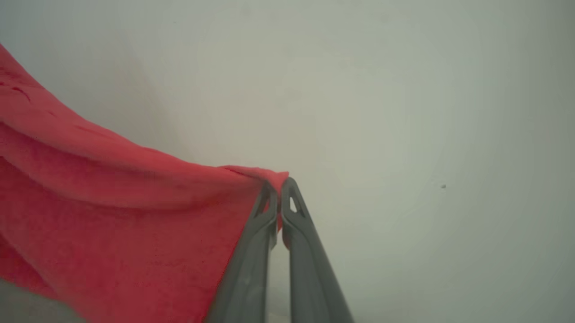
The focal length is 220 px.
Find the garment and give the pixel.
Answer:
(112,202)

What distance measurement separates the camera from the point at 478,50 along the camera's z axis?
0.276 metres

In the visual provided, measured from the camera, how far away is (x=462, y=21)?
10.63 inches
